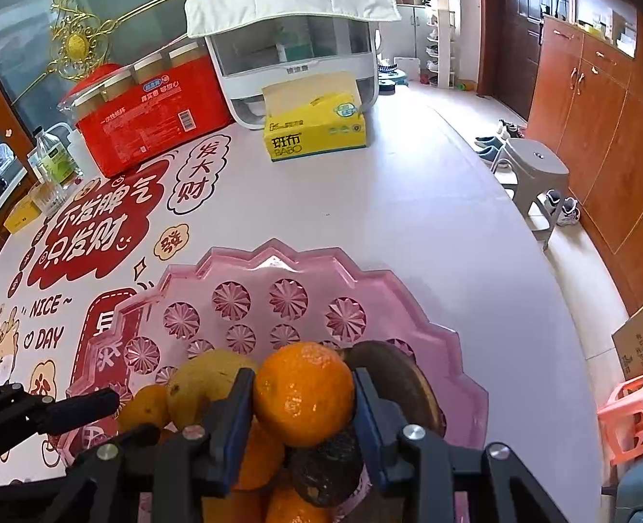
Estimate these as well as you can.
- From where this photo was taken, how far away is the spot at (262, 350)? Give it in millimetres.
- 205 mm
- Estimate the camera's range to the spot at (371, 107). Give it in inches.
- 18.9 in
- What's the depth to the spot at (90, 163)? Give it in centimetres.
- 51.0 cm
